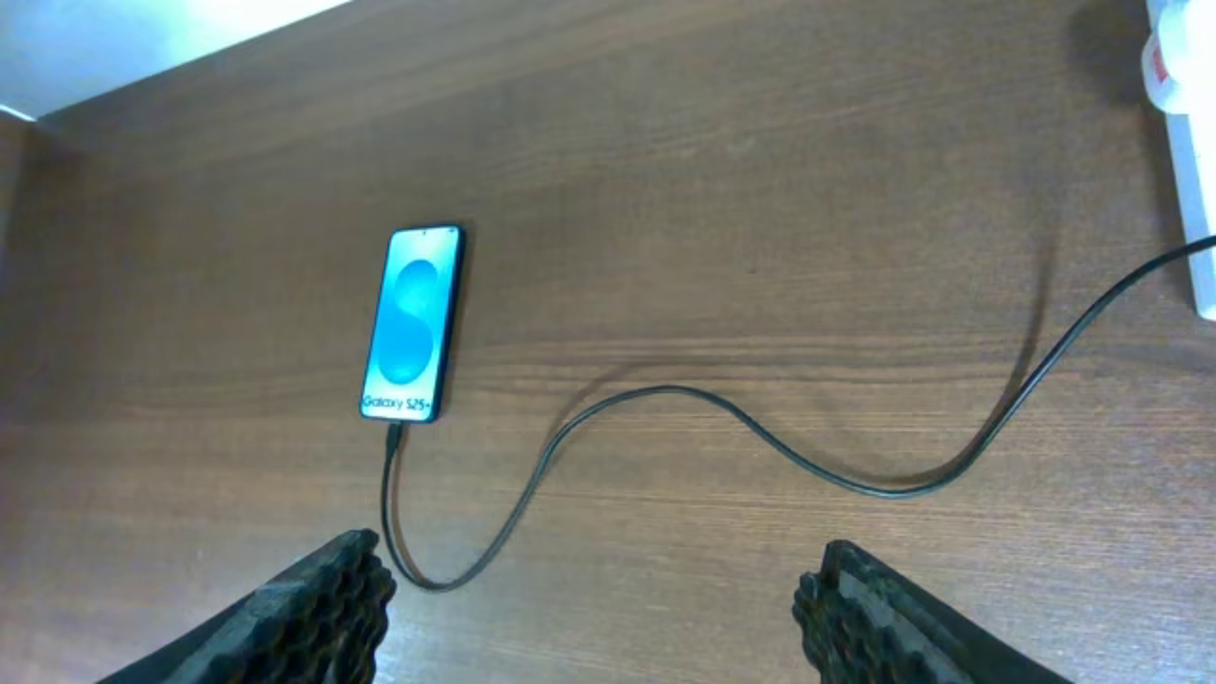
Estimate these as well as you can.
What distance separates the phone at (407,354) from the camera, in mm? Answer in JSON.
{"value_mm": 486}
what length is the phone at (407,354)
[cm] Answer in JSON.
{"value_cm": 15.7}
